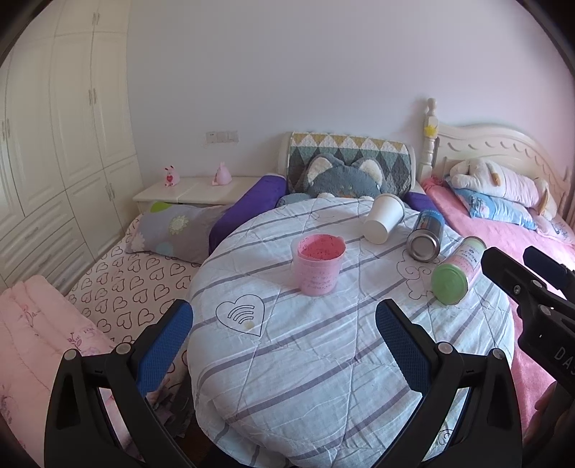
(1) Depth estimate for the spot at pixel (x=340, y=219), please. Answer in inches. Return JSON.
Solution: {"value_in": 18.4}
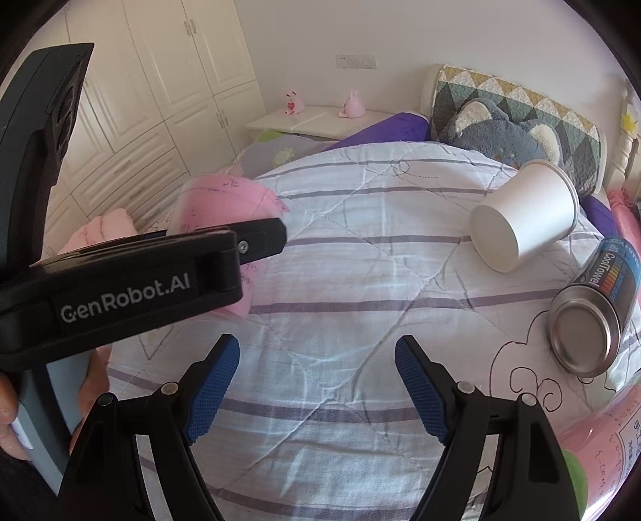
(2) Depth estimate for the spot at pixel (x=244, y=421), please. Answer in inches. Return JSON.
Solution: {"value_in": 4.7}
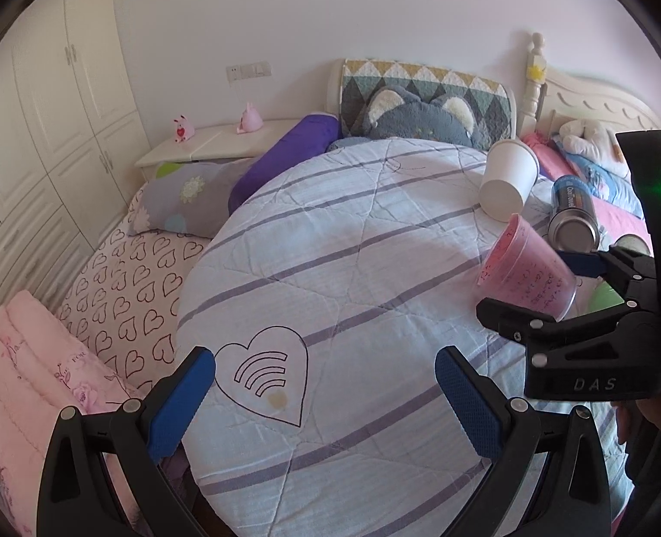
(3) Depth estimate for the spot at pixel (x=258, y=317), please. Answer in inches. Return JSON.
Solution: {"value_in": 7.1}
